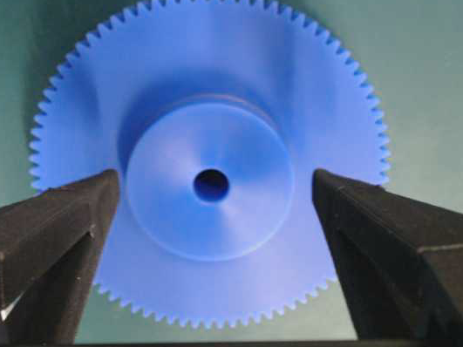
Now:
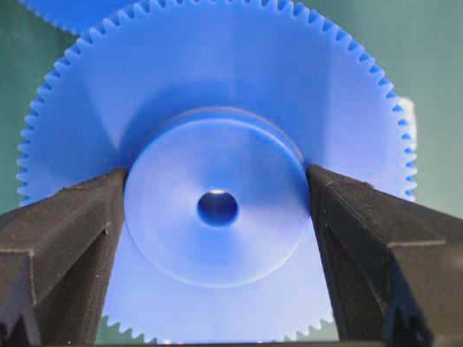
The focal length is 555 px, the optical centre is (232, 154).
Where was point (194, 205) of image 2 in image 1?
moved
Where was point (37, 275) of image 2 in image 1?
on the gripper
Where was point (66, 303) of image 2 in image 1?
on the gripper
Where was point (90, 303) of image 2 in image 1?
on the gripper
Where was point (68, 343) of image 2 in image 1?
on the gripper
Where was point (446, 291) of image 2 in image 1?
on the gripper
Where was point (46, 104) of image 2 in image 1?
moved
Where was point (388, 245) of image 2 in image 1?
on the gripper
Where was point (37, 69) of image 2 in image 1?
out of view
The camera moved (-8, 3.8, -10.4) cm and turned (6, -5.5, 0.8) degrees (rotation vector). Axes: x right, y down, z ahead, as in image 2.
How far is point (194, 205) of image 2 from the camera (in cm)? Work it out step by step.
In image 1: it moved, so can't triangulate
Depth by eye ≈ 15.3 cm
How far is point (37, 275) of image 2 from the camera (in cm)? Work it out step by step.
In image 1: it moves with the camera, so can't triangulate
Depth by eye ≈ 10.4 cm
